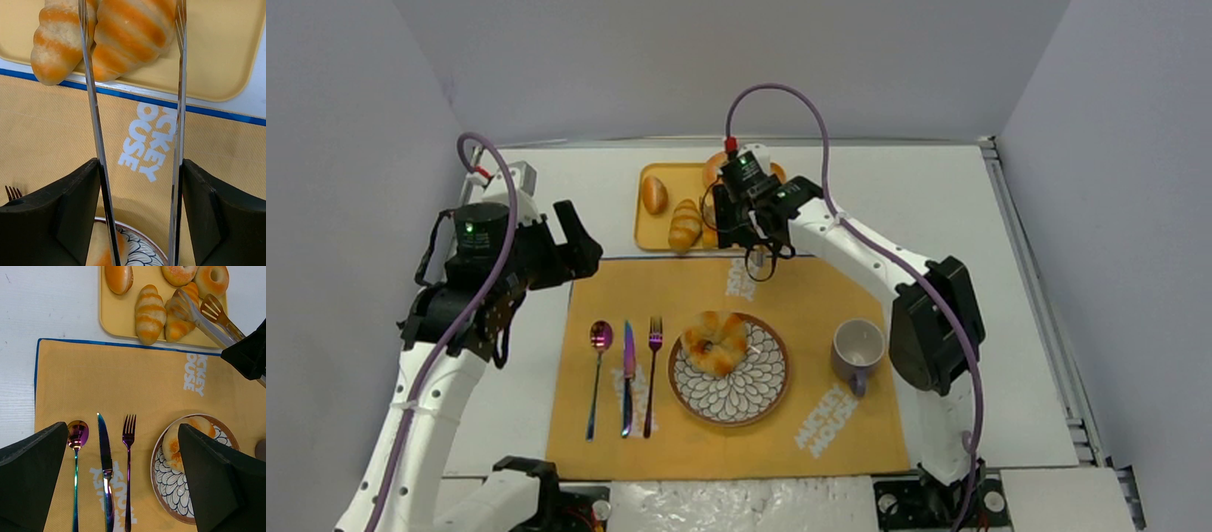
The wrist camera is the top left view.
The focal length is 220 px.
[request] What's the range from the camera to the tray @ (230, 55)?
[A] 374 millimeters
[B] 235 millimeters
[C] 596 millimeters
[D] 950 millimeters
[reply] [B]
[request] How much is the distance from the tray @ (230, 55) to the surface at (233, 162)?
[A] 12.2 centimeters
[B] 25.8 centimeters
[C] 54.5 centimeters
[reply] [A]
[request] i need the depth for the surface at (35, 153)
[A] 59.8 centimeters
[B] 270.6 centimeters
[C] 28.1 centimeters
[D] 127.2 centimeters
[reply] [C]
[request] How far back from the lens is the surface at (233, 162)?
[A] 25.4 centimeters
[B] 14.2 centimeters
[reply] [A]
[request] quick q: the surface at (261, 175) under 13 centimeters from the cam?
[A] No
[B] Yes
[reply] [A]
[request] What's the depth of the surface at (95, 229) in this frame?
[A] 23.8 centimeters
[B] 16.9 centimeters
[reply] [A]
